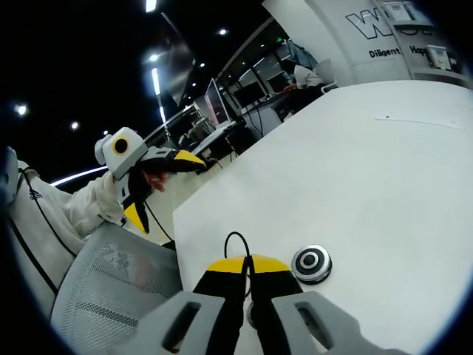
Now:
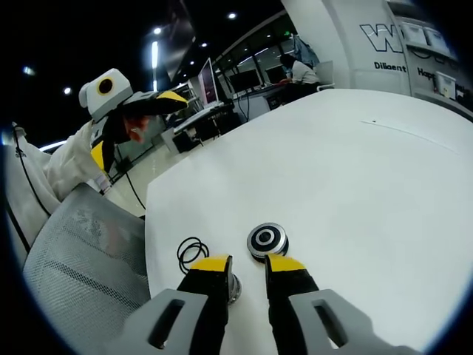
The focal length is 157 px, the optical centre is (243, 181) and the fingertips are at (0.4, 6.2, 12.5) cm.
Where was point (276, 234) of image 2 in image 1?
[319, 256]
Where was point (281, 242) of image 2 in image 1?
[326, 264]
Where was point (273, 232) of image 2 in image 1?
[317, 254]
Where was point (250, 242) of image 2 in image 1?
[294, 266]
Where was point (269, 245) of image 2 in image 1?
[314, 268]
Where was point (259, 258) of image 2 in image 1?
[305, 281]
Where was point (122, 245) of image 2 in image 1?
[152, 276]
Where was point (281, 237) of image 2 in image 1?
[325, 258]
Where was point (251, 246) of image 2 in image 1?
[296, 270]
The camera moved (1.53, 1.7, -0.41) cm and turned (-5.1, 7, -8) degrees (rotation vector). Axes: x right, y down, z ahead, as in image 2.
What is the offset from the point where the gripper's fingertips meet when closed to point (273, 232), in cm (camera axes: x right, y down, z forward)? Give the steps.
Same point in image 1: (317, 254)
Lens distortion: too large to triangulate
Depth ≈ 15.1 cm
Right of the camera ≈ 3.1 cm
Down from the camera ≈ 5.2 cm
Offset = (right, down, depth) - fingertips = (3.1, 5.2, 15.1) - (0.4, 6.2, 12.5) = (2.7, -1.0, 2.6) cm
Between the fingers? no
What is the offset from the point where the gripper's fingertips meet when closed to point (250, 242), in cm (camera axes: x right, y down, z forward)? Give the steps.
Same point in image 1: (294, 266)
Lens distortion: too large to triangulate
Depth ≈ 15.2 cm
Right of the camera ≈ 0.7 cm
Down from the camera ≈ 6.2 cm
Offset = (right, down, depth) - fingertips = (0.7, 6.2, 15.2) - (0.4, 6.2, 12.5) = (0.3, 0.0, 2.7) cm
Between the fingers? no
